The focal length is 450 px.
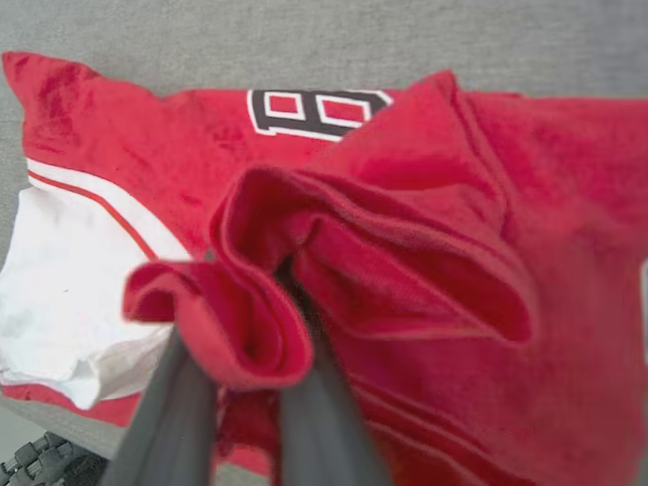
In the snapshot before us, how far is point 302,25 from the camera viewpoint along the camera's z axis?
0.198 meters

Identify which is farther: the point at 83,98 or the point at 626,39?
the point at 83,98

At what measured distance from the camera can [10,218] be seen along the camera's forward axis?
9.90 inches

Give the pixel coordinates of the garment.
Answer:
(481, 204)

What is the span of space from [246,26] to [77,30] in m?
0.137

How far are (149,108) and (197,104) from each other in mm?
25

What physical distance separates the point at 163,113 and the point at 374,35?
0.097 m

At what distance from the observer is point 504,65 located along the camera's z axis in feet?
0.545

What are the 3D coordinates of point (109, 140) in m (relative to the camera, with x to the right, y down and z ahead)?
(-0.103, -0.050, 0.199)

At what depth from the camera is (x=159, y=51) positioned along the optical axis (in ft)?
0.745

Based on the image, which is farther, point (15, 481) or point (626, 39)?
point (15, 481)

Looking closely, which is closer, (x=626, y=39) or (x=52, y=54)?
(x=626, y=39)

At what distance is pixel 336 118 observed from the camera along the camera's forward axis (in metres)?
0.173

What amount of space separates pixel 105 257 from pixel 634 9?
0.222 metres

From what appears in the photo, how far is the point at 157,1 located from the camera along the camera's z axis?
237 mm

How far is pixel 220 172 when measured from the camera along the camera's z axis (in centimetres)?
17.9

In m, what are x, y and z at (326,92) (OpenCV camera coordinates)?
(0.001, -0.063, 0.187)

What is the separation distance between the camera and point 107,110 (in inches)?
7.88
